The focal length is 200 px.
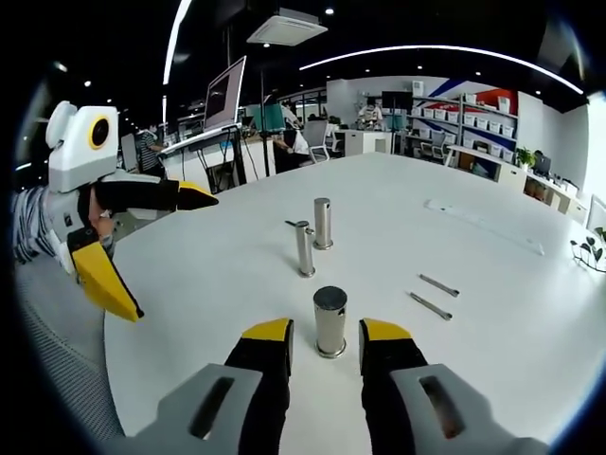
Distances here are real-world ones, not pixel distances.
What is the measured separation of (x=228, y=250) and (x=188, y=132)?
4691 mm

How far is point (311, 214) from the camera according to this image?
0.352 meters

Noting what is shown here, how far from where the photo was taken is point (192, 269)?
23.0 centimetres

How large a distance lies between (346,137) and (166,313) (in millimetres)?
3640

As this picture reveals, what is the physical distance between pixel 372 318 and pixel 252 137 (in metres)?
2.375

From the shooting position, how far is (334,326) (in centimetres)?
11.3

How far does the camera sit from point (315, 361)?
0.133 m

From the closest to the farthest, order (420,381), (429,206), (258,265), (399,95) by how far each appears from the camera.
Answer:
(420,381), (258,265), (429,206), (399,95)

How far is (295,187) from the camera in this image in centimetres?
49.4

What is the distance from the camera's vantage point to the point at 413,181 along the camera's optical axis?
1.718ft

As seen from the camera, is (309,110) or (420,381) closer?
(420,381)

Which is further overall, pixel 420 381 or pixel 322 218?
pixel 322 218

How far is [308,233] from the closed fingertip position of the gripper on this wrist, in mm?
89

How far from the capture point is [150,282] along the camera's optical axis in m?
0.202

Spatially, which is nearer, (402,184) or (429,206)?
(429,206)

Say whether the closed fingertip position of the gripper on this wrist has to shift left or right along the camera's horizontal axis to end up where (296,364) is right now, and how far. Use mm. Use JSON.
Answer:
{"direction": "left", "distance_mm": 19}

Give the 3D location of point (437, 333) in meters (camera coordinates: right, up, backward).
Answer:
(0.111, -0.092, -0.139)

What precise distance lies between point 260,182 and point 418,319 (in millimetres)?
520

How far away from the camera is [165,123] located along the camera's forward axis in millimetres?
3134

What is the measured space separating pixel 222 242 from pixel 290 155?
2287 mm

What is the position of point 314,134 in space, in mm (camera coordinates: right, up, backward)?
(-8, 1272, -2398)

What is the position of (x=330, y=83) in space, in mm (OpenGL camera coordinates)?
(483, 4612, -5001)

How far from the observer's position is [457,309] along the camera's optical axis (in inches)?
6.16

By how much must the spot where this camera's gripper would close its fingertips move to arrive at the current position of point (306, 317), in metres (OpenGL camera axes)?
(-0.012, -0.017, -0.047)

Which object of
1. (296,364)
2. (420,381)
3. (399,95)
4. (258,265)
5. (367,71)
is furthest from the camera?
(367,71)

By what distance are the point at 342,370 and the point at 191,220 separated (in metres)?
0.390

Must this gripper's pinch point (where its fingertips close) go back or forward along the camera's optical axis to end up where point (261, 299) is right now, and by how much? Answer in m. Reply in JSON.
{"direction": "forward", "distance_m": 0.067}
